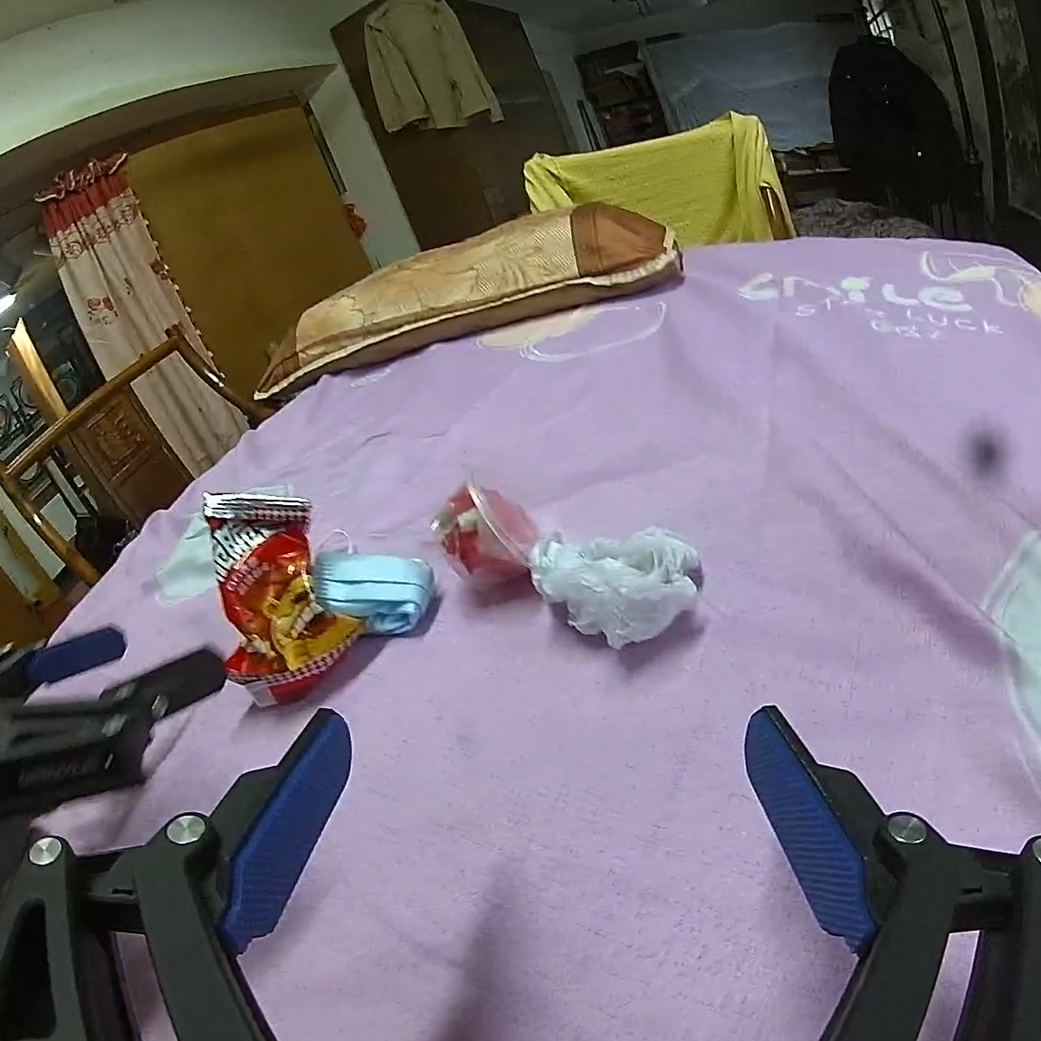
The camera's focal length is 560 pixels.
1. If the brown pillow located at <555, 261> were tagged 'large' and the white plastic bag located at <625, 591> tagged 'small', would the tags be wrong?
no
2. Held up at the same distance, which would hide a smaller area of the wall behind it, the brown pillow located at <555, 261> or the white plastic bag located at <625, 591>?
the white plastic bag
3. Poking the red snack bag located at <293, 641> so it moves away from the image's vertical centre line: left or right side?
right
